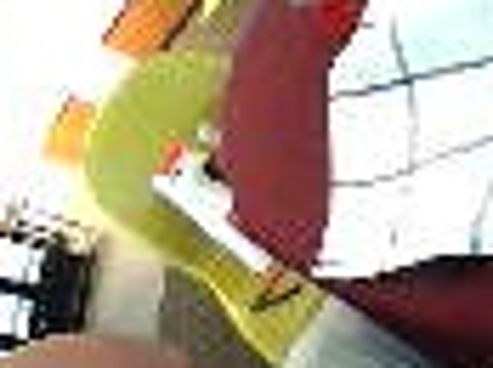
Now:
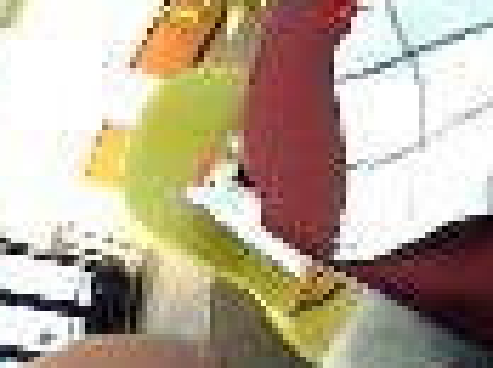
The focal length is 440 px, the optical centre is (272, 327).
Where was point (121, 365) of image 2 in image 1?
[84, 362]
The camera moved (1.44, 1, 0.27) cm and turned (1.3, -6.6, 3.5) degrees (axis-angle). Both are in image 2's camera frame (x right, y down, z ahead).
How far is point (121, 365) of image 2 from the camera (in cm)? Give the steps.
In image 1: (84, 362)
Lens distortion: too large to triangulate
Depth ~ 29.7 cm
